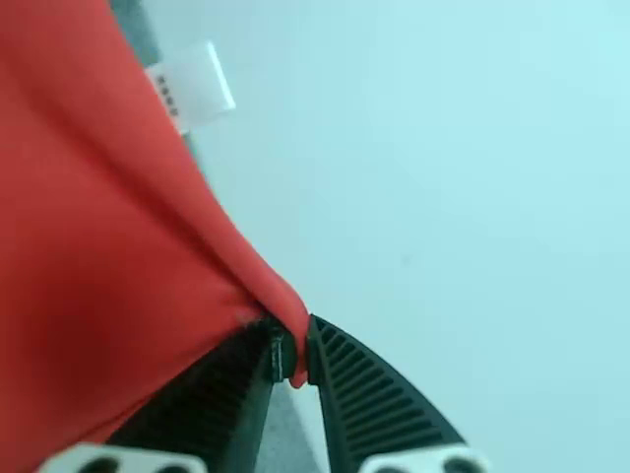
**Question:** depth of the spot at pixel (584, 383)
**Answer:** 27.0 cm

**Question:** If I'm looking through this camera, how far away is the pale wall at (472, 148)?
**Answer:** 24.5 cm

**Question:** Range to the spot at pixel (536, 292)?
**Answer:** 25.8 cm

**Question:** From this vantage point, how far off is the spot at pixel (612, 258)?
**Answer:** 25.5 cm

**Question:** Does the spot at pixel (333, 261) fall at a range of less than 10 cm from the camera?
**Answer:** no

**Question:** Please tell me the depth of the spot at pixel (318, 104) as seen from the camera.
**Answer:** 24.0 cm

